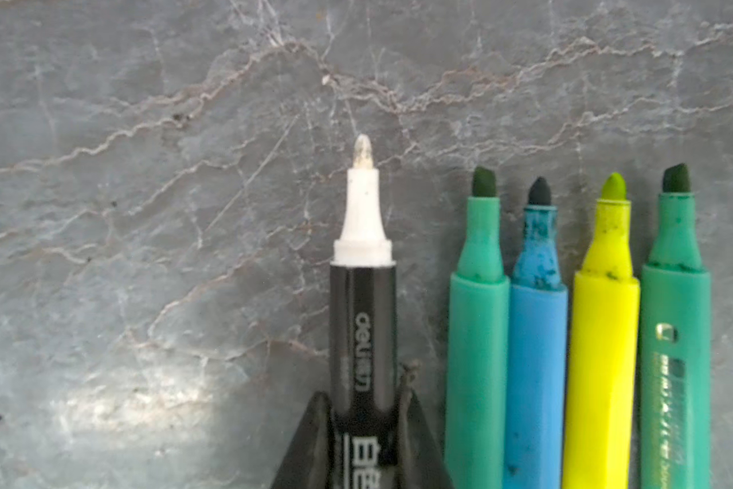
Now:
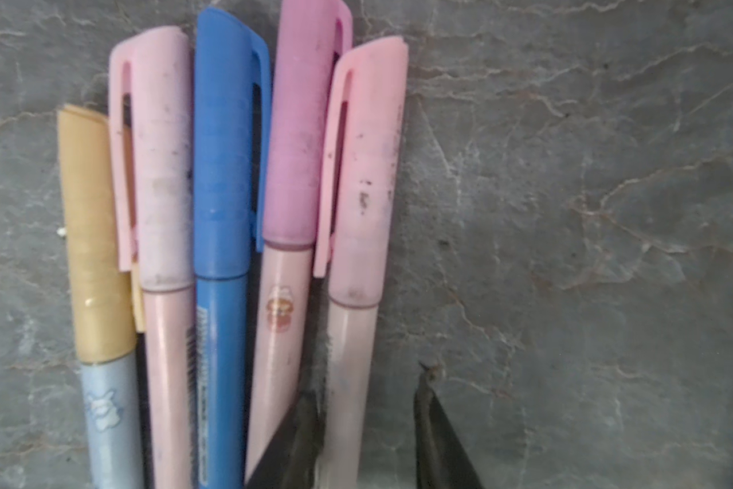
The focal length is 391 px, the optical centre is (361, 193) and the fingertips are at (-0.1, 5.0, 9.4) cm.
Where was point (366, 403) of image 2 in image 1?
out of view
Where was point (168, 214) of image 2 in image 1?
out of view
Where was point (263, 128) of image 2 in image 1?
out of view
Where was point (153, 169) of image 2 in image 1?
out of view
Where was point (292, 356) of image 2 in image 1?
out of view
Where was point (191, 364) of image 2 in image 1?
out of view
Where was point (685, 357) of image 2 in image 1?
[271, 448]
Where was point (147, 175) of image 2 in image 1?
out of view
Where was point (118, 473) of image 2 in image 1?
out of view
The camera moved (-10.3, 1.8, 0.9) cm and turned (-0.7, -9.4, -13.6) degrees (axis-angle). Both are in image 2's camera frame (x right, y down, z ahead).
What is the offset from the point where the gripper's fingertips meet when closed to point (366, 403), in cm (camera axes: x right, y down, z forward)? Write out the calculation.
In image 1: out of view, so can't triangulate
Depth ≈ 9.6 cm
Right of the camera ≈ 0.1 cm
Down from the camera ≈ 4.9 cm
Offset = (right, down, depth) − fingertips = (0.1, 4.9, 9.6) − (-0.1, 5.0, 9.4) = (0.2, -0.1, 0.2) cm
Between the fingers? yes
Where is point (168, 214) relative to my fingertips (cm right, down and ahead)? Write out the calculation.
In image 1: out of view, so can't triangulate
Depth ≈ 9.1 cm
Right of the camera = (x − centre x) × depth / focal length = (168 − 361) × 9.1 / 391 = -4.5 cm
Down from the camera = (y − centre y) × depth / focal length = (214 − 193) × 9.1 / 391 = 0.5 cm
Offset = (right, down, depth) − fingertips = (-4.5, 0.5, 9.1) − (-0.1, 5.0, 9.4) = (-4.4, -4.5, -0.3) cm
Between the fingers? no
